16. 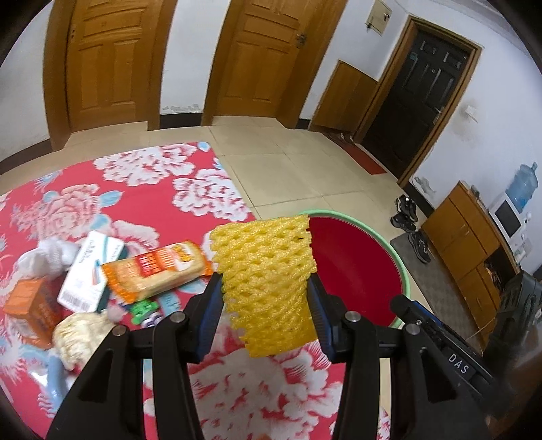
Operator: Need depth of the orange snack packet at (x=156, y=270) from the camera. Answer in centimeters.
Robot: about 15.7 centimeters
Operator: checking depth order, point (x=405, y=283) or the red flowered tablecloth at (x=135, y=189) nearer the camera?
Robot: the red flowered tablecloth at (x=135, y=189)
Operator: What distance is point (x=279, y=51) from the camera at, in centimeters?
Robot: about 144.8 centimeters
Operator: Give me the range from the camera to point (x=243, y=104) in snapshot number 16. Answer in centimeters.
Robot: about 177.6 centimeters
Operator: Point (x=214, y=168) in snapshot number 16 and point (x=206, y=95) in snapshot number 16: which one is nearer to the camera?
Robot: point (x=214, y=168) in snapshot number 16
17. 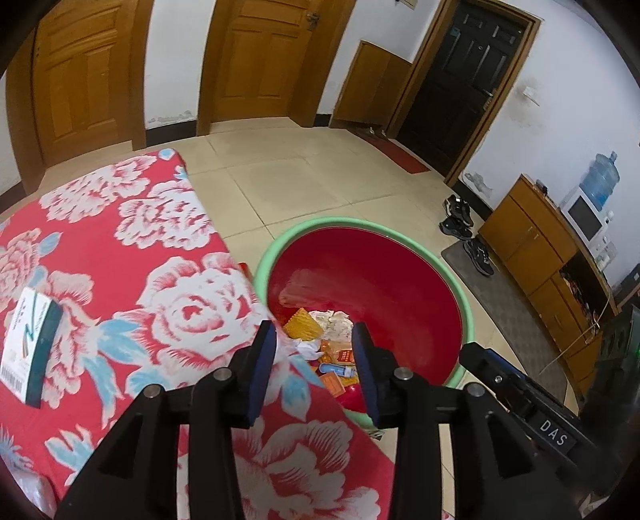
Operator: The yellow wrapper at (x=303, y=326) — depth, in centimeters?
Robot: about 39.5 centimeters
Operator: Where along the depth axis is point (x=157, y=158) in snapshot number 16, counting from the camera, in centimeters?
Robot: about 29.9 centimeters
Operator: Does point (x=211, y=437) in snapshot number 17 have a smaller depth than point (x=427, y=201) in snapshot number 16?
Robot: yes
